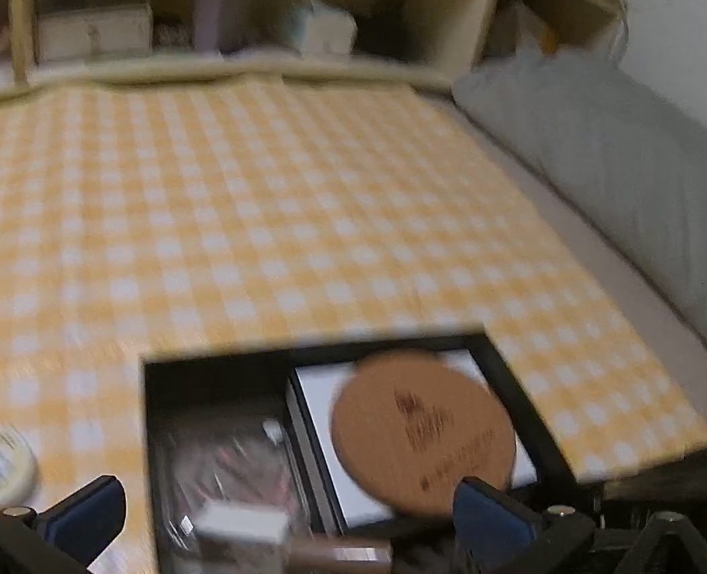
Which is at less depth: the point at x=33, y=205 or the point at x=458, y=186?
Answer:
The point at x=33, y=205, by the look of it.
Need depth of the point at x=258, y=392 from the camera.
Answer:
It's 0.266 m away.
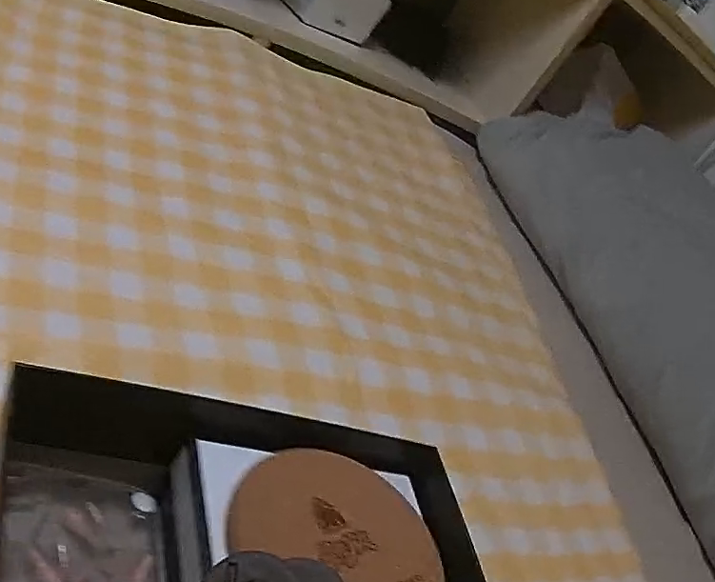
Which is at less depth: the point at x=91, y=191 or the point at x=532, y=439?
Answer:
The point at x=91, y=191, by the look of it.
Need depth of the point at x=383, y=90 from the camera.
Answer:
It's 0.816 m away.
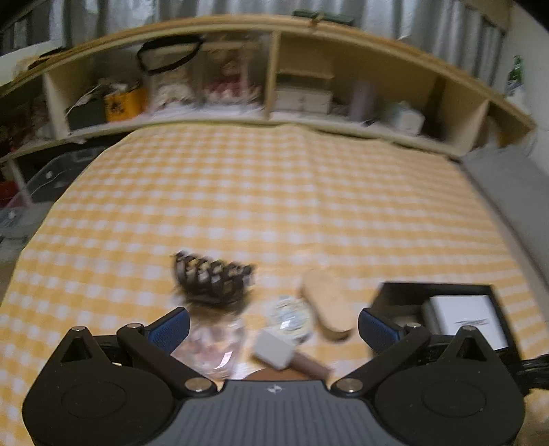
Which is at less depth: the point at x=301, y=343 or the point at x=399, y=130?
Answer:
The point at x=301, y=343, by the look of it.
Need depth of the point at x=158, y=307 from the camera.
Answer:
It's 0.276 m away.
